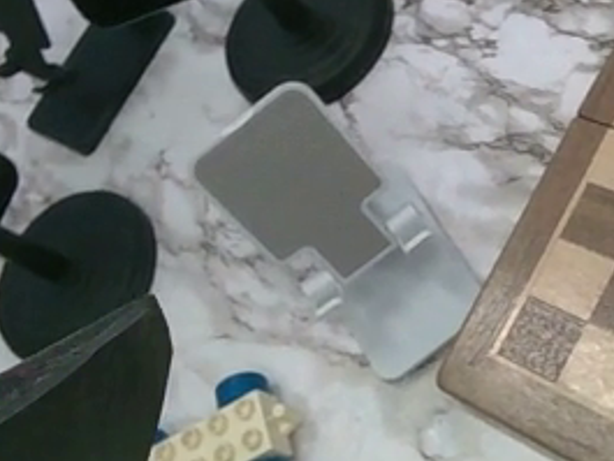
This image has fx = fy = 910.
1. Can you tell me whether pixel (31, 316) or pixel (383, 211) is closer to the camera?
pixel (383, 211)
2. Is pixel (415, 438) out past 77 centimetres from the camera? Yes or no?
no
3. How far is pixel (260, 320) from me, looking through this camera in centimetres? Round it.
about 50 centimetres
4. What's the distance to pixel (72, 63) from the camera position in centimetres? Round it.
about 66 centimetres
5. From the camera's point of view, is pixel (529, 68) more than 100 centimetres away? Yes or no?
no
